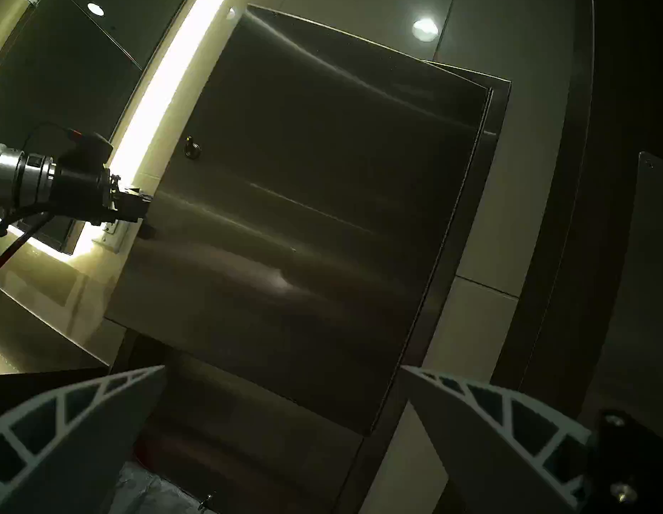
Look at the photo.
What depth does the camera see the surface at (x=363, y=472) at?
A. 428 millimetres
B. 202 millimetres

A

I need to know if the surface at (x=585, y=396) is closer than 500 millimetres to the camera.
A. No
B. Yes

B

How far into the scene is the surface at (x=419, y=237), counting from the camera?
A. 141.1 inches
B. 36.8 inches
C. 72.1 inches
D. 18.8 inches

D

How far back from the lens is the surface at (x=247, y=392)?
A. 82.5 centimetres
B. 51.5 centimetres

B

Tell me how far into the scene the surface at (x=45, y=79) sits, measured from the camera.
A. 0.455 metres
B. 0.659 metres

B

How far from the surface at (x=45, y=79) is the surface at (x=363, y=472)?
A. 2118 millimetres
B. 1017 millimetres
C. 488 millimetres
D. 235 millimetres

B

